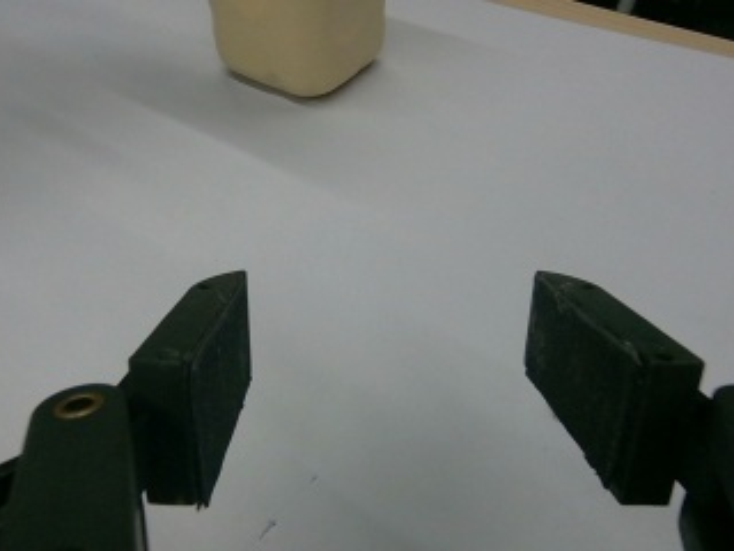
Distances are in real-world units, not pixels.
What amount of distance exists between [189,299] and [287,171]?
0.166 m

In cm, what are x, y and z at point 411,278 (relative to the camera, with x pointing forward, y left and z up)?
(20.2, -1.8, -0.1)

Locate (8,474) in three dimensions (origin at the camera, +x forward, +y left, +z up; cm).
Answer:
(6.1, 4.6, -2.5)

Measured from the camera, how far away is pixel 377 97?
0.288m

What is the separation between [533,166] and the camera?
0.826 feet

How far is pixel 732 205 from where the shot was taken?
0.238 metres

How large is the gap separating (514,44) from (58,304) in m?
0.310

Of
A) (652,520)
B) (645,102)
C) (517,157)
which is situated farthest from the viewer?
(645,102)

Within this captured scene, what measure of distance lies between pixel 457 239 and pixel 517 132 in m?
0.091

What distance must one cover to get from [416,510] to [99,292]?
0.142 m

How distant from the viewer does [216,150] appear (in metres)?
0.252

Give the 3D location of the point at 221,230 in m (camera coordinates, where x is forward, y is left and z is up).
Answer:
(0.216, 0.064, 0.020)

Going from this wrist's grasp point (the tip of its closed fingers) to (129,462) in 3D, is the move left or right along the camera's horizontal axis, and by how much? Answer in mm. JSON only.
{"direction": "left", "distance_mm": 32}

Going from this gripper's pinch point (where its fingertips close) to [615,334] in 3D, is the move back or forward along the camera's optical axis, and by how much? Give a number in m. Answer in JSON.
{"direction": "back", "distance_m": 0.036}

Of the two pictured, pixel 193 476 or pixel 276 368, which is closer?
pixel 193 476

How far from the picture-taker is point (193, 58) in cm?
31.2

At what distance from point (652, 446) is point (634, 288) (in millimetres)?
148

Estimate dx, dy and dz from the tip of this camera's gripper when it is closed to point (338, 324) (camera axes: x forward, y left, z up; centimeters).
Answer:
(7.4, 1.5, -1.2)

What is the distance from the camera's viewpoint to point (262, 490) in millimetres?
148

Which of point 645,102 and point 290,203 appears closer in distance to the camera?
point 290,203

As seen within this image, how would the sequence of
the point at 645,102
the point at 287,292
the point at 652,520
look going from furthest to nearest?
the point at 645,102
the point at 287,292
the point at 652,520

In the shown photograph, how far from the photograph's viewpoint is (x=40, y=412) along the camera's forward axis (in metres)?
0.063

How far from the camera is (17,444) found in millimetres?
153

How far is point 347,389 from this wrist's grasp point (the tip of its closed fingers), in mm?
67

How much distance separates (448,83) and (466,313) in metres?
0.169

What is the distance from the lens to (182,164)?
0.244 m

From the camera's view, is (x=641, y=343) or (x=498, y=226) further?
(x=498, y=226)
